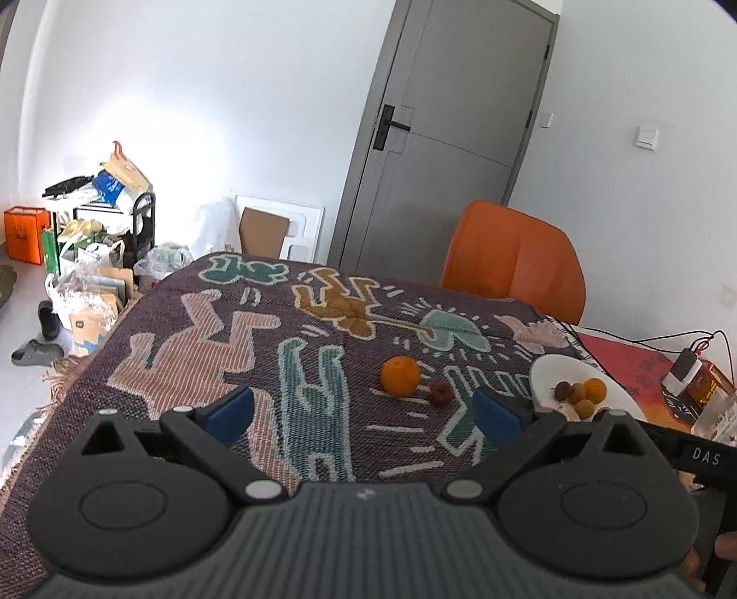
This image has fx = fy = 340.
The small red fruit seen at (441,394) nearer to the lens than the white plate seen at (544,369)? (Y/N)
Y
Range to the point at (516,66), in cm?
approx. 136.0 cm
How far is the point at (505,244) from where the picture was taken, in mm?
approx. 860 mm
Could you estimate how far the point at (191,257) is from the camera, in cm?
approx. 148.0 cm
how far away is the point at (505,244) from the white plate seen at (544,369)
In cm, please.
approx. 54.7 cm
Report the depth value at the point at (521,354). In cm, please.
approx. 46.8 cm
